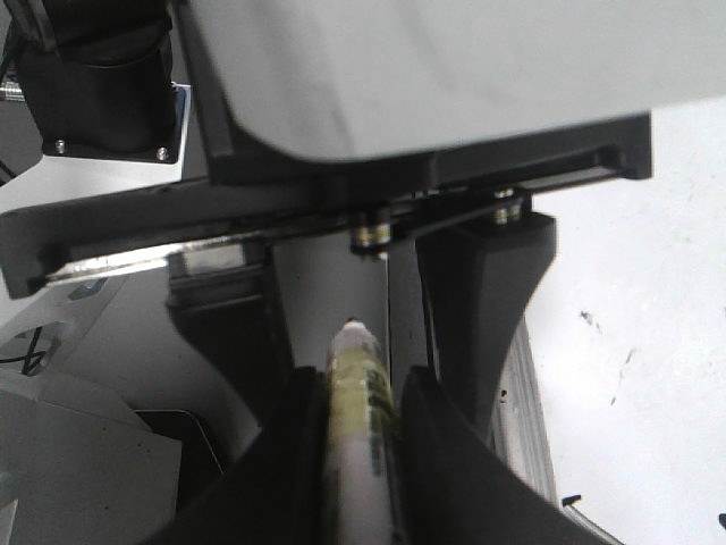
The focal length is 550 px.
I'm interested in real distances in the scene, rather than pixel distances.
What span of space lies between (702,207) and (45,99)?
1.092ft

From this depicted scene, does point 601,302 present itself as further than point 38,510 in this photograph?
No

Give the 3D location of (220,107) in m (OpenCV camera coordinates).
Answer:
(-0.024, -0.024, 0.089)

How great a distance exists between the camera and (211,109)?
0.290 ft

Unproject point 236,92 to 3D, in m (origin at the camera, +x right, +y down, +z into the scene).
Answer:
(-0.016, -0.020, 0.067)

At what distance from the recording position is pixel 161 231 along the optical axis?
0.116m

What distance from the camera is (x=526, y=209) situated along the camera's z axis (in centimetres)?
14.1

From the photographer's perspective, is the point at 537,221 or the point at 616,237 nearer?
the point at 537,221

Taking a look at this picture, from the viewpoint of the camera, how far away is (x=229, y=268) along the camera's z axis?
0.396 ft

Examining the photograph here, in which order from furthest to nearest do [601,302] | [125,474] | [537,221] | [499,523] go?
[125,474] → [601,302] → [537,221] → [499,523]

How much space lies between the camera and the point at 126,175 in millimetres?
327

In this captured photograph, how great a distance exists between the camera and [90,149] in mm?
326

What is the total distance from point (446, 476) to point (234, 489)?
1.10 inches

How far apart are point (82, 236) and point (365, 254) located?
2.27 inches

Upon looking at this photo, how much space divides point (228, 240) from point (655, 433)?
7.86 inches

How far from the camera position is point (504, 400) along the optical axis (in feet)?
0.893

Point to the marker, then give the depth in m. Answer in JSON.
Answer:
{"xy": [357, 420], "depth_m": 0.094}

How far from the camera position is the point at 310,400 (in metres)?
0.097
